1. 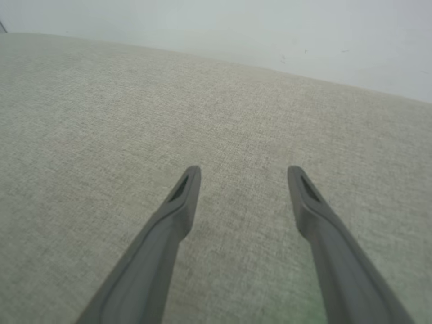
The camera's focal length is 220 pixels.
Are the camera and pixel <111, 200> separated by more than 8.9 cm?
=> yep
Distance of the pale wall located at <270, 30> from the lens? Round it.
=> around 40 cm
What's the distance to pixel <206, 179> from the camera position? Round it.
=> around 14 cm
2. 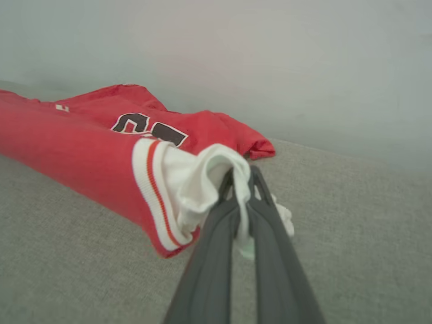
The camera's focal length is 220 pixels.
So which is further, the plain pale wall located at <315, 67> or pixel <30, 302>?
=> the plain pale wall located at <315, 67>
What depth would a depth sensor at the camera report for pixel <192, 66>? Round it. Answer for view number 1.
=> around 27 cm
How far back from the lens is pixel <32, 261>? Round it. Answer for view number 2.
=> around 18 cm
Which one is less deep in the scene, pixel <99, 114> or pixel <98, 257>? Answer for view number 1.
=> pixel <98, 257>
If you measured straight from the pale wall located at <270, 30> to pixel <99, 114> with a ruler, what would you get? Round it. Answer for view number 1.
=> around 36 cm
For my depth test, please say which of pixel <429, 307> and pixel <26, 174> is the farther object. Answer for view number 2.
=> pixel <26, 174>
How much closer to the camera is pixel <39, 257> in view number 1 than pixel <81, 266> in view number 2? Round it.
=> 6 cm
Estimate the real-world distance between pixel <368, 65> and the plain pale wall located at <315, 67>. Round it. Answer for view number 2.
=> around 7 cm
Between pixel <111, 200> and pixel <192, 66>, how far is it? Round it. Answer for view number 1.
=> around 20 cm
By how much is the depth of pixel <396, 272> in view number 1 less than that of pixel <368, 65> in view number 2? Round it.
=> 19 cm
